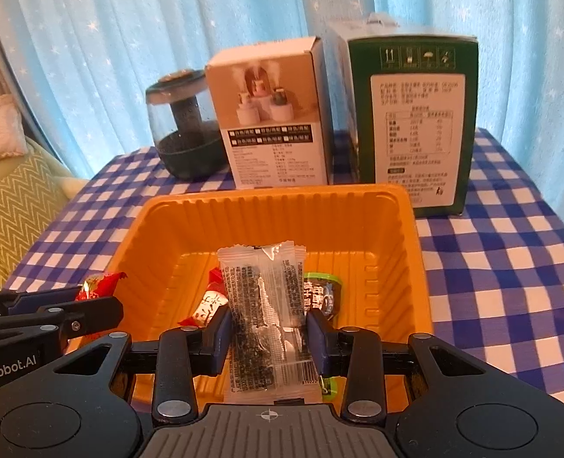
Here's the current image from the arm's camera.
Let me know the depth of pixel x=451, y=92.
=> 0.26 m.
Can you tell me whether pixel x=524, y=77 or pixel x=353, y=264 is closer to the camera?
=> Pixel x=353, y=264.
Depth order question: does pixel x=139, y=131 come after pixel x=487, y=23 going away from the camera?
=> Yes.
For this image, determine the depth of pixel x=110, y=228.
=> 0.44 m.
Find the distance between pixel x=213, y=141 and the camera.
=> 0.47 m.
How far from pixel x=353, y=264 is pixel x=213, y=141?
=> 0.29 m.
